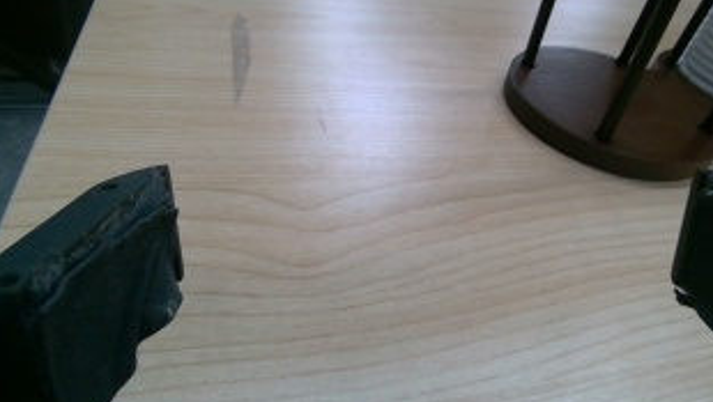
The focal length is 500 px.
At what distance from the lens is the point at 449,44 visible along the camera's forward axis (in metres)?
0.288

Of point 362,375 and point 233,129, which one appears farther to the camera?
point 233,129

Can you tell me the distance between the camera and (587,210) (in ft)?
0.637

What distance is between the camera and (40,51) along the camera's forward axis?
1214 mm

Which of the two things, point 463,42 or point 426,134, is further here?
point 463,42

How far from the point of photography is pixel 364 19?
0.978 ft

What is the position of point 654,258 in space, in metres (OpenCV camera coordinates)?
(0.109, 0.021, 0.179)

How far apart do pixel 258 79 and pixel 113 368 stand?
0.587 feet

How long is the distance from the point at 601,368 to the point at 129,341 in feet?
0.416

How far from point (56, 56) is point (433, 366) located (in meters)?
1.391

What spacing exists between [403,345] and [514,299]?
0.135 feet

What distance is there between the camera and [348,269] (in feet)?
0.512

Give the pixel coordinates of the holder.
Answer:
[622, 118]

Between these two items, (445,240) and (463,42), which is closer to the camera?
(445,240)

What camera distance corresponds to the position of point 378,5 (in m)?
0.316

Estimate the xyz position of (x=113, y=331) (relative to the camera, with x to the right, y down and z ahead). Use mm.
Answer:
(-33, 18, 69)

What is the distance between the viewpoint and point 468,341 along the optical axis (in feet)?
0.470

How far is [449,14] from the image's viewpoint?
32.3 cm
